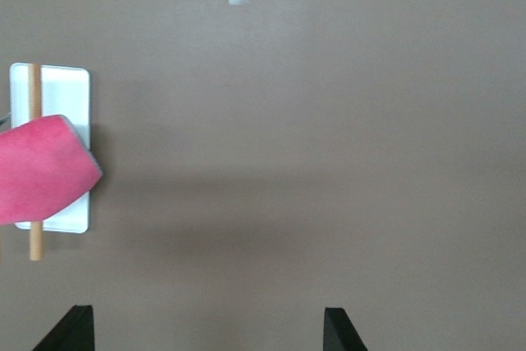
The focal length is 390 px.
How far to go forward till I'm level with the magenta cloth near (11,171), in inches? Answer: About 10.7 inches
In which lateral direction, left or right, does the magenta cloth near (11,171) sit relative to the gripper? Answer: Left
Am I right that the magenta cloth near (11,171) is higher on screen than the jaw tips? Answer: Yes
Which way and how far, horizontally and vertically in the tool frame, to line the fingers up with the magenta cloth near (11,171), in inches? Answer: Left 9.5 inches, up 1.3 inches
